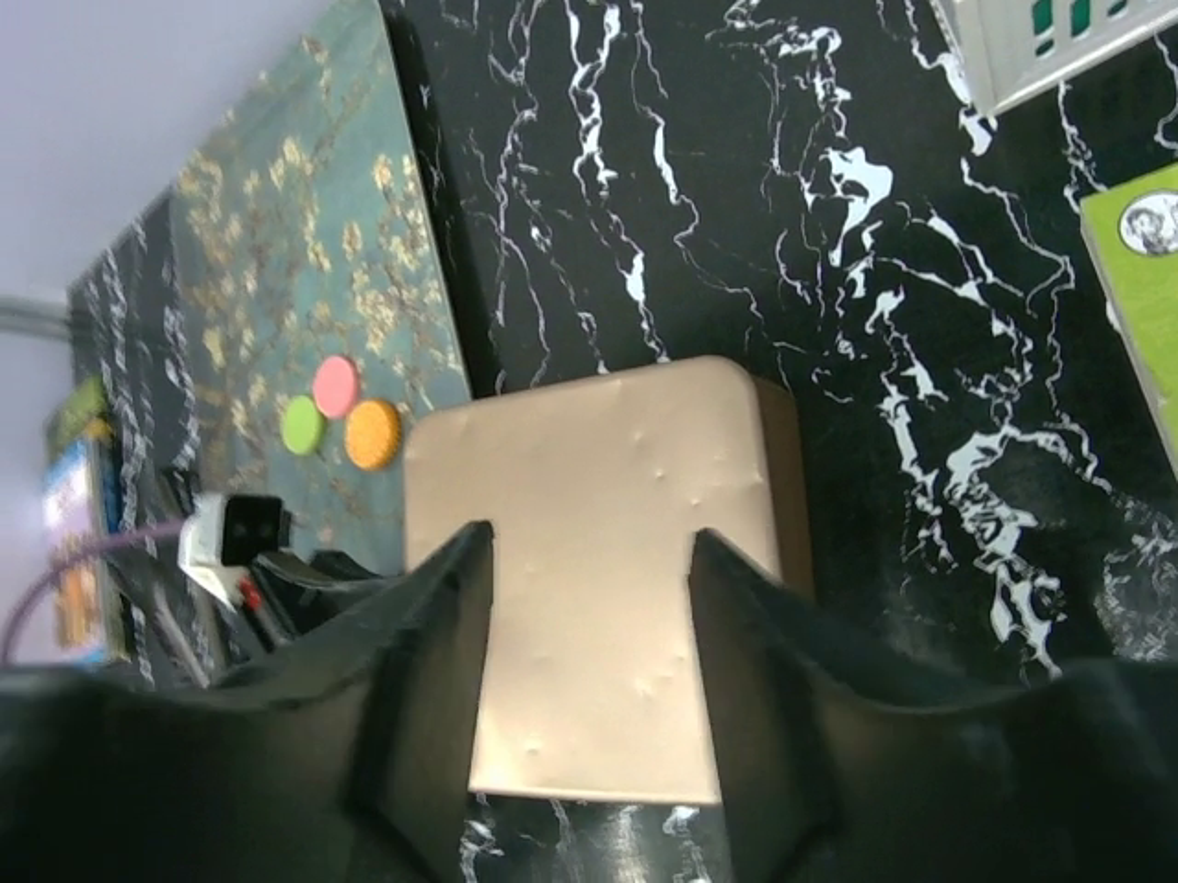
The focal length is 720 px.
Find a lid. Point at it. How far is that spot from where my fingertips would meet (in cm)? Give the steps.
Where the fingertips would meet: at (587, 543), depth ≈ 14.9 cm
Lid: at (608, 552), depth ≈ 31.8 cm
Forward = object depth - fingertip depth = 31.8 - 14.9 = 16.9 cm
Right of the fingertips ≈ 0.7 cm
Down from the fingertips ≈ 2.6 cm
Total distance = √(forward² + right² + down²) = √(16.9² + 0.7² + 2.6²) = 17.1 cm
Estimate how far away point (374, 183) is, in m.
0.53
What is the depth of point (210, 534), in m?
0.39
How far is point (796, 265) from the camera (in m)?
0.35
